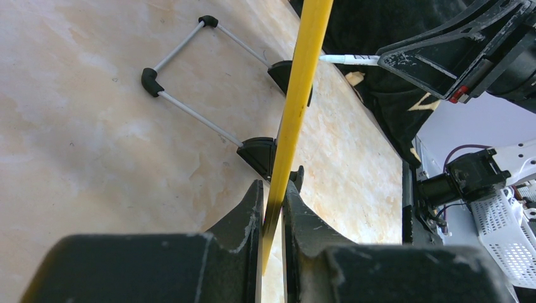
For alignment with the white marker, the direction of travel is right.
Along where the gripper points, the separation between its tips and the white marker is 18.4 cm.
